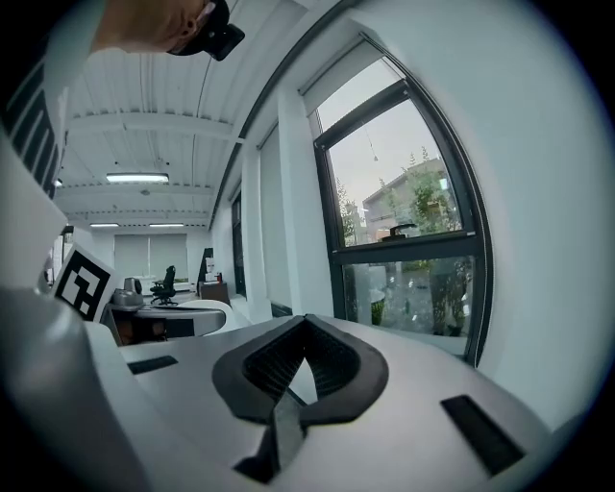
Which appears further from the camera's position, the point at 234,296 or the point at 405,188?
the point at 234,296

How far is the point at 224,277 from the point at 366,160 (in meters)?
3.096

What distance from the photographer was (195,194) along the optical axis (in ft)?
9.177

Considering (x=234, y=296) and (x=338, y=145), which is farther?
(x=234, y=296)

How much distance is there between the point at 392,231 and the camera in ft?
2.182

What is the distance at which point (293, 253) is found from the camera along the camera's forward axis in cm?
74.3

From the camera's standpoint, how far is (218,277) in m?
2.601

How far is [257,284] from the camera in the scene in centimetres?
146.4

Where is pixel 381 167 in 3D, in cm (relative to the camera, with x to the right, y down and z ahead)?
(40.9, -41.1, 68.1)

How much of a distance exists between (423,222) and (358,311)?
2.306 ft

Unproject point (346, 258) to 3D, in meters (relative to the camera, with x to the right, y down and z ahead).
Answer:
(0.243, 0.083, 0.833)

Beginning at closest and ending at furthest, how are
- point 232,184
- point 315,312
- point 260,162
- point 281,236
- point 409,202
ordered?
1. point 409,202
2. point 315,312
3. point 281,236
4. point 260,162
5. point 232,184

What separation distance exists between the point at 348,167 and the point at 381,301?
0.856 m

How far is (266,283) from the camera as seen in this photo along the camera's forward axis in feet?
4.870

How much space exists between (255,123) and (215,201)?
240.8 centimetres

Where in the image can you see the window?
[405,240]

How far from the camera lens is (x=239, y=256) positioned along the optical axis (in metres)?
2.688

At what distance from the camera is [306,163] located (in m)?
0.870
